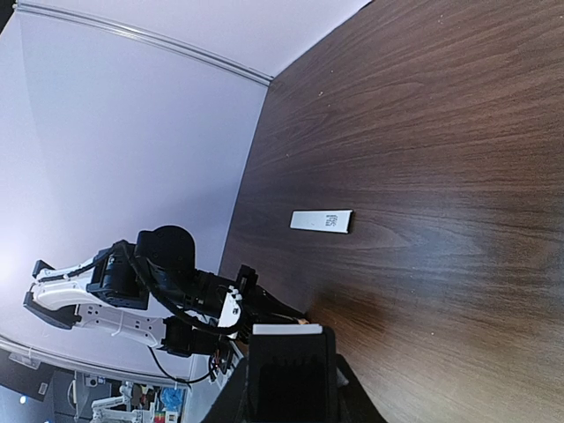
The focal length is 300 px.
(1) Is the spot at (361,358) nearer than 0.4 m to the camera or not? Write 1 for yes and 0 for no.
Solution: 1
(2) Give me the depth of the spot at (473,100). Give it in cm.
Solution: Around 23.6 cm.
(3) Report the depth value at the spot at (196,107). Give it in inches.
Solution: About 32.7 in from the camera.
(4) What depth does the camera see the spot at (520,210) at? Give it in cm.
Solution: It's roughly 17.9 cm from the lens.
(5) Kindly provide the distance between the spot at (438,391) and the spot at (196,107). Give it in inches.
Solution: Estimated: 34.5 in.
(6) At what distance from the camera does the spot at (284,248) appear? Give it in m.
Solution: It's about 0.504 m away.
